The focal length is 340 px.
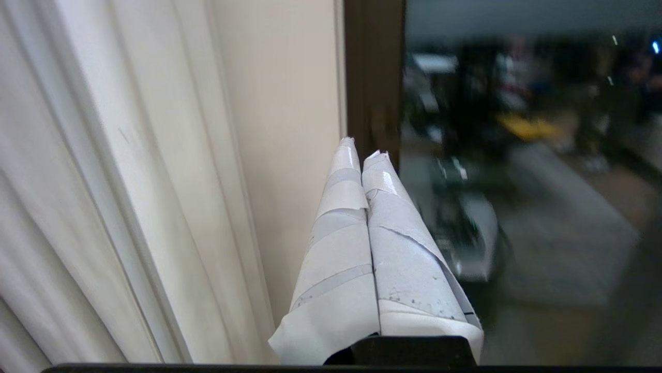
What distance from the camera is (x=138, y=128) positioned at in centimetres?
41.6

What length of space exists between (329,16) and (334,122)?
0.161 m

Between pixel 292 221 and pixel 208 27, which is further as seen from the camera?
pixel 292 221

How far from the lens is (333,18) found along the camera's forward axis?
46.6 centimetres

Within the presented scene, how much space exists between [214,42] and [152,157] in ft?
0.639

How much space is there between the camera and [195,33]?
460 millimetres

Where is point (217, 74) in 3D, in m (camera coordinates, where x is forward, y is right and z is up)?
(0.509, -0.171, 0.185)

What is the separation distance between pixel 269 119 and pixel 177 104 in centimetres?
15.8

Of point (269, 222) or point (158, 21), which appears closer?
point (158, 21)

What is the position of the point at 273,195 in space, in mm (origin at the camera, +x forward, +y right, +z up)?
(670, -113, 2)

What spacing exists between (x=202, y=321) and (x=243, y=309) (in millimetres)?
87

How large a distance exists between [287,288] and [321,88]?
495mm

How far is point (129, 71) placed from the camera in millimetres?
390

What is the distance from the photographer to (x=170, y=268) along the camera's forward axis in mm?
517

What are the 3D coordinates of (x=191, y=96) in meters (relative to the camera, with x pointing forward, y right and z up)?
(0.469, -0.195, 0.140)

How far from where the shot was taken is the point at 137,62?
0.397m

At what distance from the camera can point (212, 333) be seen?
642 mm

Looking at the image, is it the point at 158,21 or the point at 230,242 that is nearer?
the point at 158,21

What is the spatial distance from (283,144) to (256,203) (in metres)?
0.154

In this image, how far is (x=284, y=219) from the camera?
0.701 metres

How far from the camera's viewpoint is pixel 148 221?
1.525 feet
